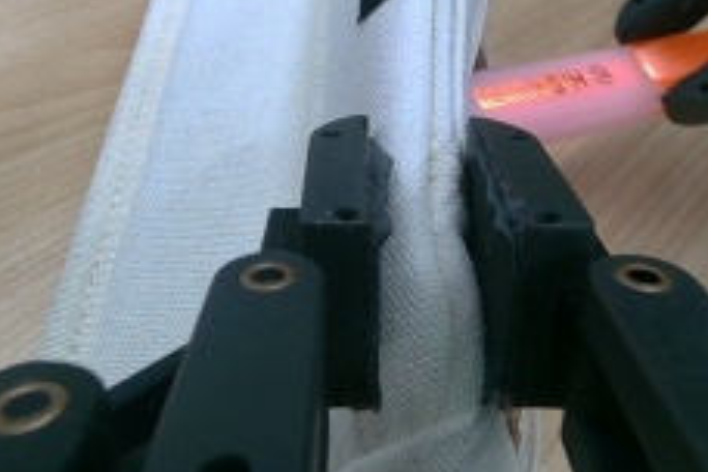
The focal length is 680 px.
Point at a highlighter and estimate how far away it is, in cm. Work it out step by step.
Pixel: (563, 91)
Endpoints: (598, 49), (613, 123)
Apparent size = sqrt((613 - 598)**2 + (123 - 49)**2) = 76 px
Real size ~ 2.3 cm
Depth = focal length * real size / apparent size = 680 * 2.3 / 76 = 20.6 cm
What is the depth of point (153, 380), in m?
0.073
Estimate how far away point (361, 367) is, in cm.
8.6
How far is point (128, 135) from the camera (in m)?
0.193
